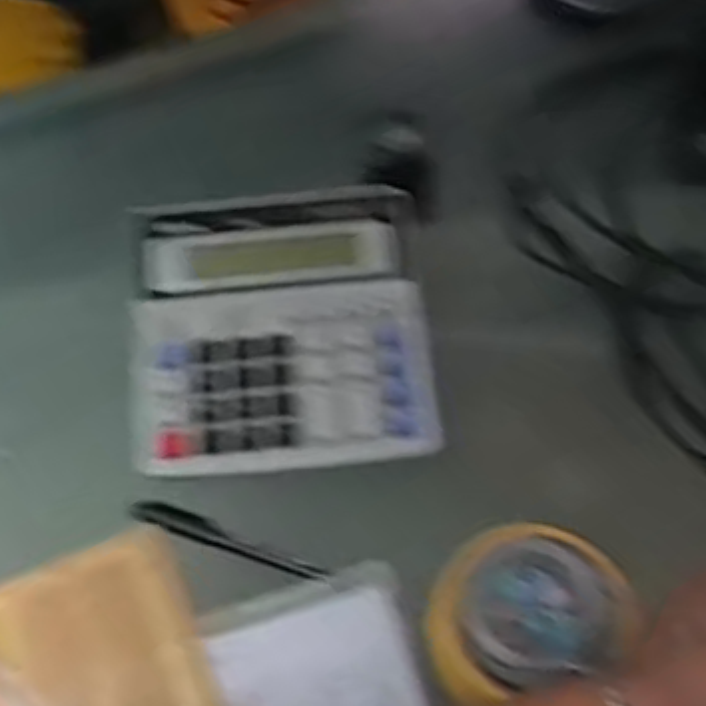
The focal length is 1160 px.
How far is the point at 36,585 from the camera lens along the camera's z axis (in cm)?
60.6

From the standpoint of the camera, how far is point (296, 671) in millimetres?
581

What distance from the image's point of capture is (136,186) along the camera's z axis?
74.0 centimetres

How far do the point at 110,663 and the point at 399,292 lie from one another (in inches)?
10.23

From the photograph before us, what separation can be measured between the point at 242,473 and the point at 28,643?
0.140 metres

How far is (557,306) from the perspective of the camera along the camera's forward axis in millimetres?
680

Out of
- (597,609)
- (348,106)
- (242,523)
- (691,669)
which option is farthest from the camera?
(348,106)

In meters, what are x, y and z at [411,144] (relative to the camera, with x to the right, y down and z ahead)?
(0.036, -0.129, 0.721)

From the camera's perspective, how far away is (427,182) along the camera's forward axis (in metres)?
0.718

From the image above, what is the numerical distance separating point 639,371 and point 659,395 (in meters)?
0.016

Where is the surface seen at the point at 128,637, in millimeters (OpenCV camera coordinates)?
(-114, 145, 588)

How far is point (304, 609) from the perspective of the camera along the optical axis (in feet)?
1.938

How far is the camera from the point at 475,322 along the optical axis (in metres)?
0.722

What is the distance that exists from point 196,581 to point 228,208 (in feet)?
0.725

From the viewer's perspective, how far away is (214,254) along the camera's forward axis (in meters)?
0.683

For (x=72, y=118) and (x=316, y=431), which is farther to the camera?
(x=72, y=118)

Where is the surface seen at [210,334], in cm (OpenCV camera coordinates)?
(-8.4, -1.1, 67.8)

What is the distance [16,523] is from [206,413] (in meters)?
0.120

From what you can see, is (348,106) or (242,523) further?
(348,106)

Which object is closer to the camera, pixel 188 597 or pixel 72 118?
pixel 188 597

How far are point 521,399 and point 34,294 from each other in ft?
1.013

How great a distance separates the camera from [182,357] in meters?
0.650

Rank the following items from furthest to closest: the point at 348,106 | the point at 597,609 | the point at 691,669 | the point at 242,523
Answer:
the point at 348,106, the point at 242,523, the point at 597,609, the point at 691,669
